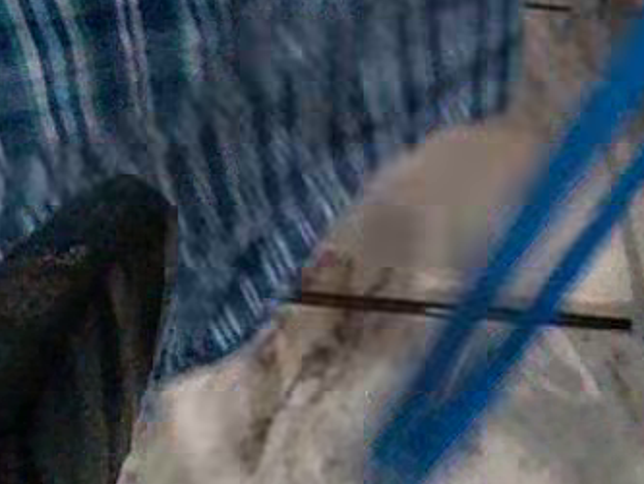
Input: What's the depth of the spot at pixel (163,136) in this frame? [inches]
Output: 8.7 inches
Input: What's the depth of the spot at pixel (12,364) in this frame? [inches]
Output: 2.6 inches
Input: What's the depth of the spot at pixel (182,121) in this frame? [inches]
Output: 8.7 inches
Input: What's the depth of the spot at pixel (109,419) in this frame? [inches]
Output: 3.2 inches
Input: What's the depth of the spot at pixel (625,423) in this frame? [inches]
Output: 34.7 inches
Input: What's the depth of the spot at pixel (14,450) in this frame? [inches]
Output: 2.5 inches
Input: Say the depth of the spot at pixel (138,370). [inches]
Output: 3.6 inches
